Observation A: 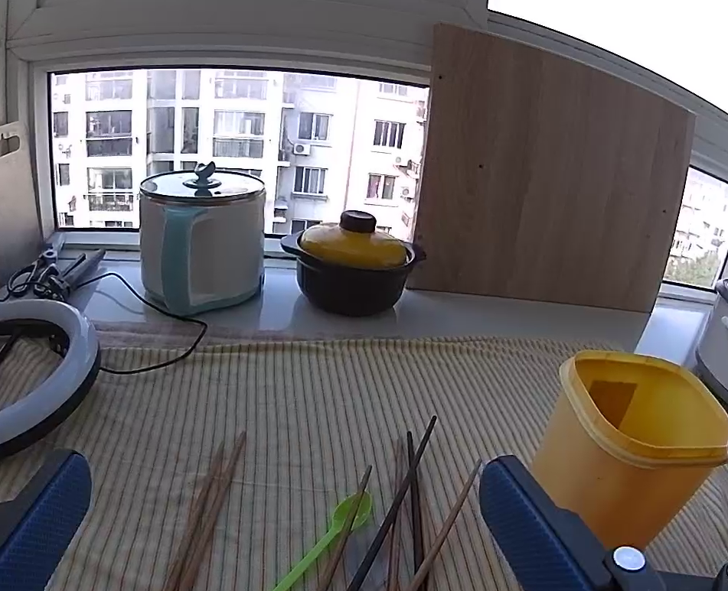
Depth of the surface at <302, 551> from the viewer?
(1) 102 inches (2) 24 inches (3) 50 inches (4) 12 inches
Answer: (4)
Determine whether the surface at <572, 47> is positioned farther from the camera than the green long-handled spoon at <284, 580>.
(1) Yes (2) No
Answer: (1)
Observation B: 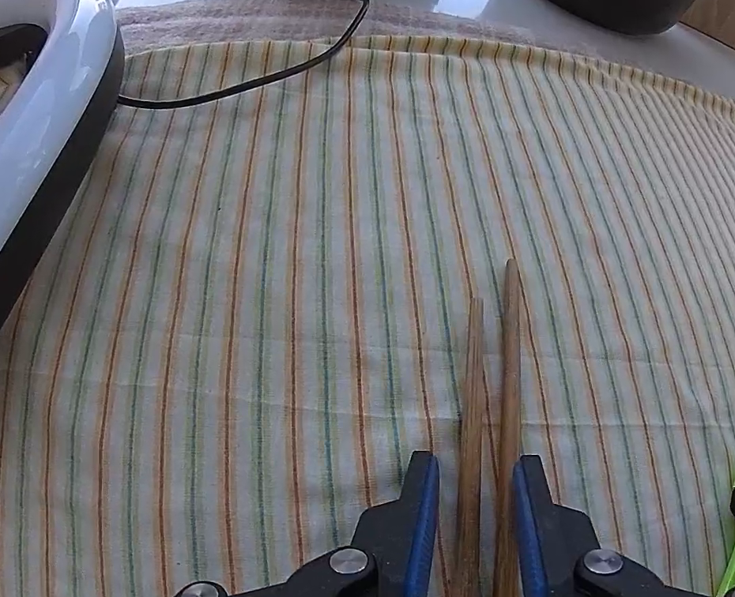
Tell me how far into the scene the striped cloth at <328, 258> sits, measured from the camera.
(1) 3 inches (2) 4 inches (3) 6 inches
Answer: (3)
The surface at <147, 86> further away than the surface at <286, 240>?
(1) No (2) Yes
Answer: (2)
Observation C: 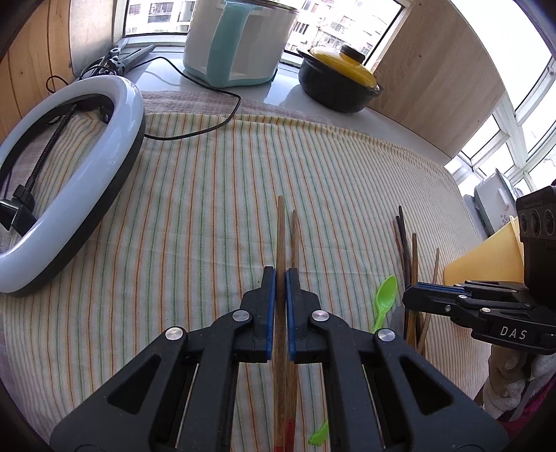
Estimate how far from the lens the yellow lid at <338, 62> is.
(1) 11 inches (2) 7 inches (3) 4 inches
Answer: (1)
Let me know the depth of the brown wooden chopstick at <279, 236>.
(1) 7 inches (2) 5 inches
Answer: (1)
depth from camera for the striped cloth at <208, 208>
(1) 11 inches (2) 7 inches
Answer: (2)
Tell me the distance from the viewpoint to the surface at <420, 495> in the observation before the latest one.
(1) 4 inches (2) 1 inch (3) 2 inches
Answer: (1)
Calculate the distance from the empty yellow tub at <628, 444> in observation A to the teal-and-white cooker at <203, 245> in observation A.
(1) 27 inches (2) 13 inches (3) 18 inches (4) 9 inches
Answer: (3)
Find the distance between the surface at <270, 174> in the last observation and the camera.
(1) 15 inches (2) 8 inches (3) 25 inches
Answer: (2)
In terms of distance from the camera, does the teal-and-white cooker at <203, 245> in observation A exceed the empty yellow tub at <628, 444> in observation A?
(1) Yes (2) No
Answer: (1)
